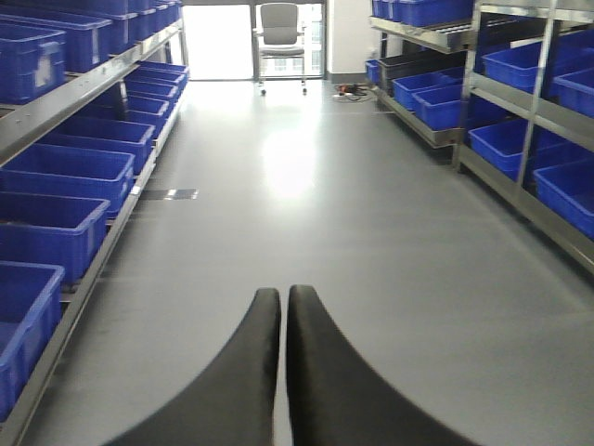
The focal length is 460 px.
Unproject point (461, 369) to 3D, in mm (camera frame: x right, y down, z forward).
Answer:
(512, 487, 1347)

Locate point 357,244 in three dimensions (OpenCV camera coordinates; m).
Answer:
(0.314, 0.186, 2.006)

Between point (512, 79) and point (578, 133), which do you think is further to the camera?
point (512, 79)

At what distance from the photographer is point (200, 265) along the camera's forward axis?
1866mm

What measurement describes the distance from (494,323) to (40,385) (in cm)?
133.5

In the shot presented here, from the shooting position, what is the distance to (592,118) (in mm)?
1604

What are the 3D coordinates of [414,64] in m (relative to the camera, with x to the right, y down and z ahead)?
(1.000, -1.073, 3.589)

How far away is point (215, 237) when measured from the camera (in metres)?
2.076

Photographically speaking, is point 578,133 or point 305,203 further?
point 305,203

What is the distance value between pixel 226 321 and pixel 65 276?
0.519 meters

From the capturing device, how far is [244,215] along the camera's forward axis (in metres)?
2.290

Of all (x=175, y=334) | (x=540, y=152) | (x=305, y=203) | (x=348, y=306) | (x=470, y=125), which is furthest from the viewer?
(x=470, y=125)

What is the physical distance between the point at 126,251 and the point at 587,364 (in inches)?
67.48

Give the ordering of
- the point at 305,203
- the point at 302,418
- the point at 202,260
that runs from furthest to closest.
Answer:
the point at 305,203 → the point at 202,260 → the point at 302,418

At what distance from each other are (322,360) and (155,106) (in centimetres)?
305.6

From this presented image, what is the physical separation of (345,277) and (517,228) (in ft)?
2.944

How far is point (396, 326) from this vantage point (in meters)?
1.522

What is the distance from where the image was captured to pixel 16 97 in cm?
108.3

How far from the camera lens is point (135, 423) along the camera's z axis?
1.171m

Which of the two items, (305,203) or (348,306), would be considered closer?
(348,306)

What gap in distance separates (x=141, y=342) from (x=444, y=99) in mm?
2454

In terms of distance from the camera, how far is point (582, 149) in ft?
6.733

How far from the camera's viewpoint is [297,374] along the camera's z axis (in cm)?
9.6
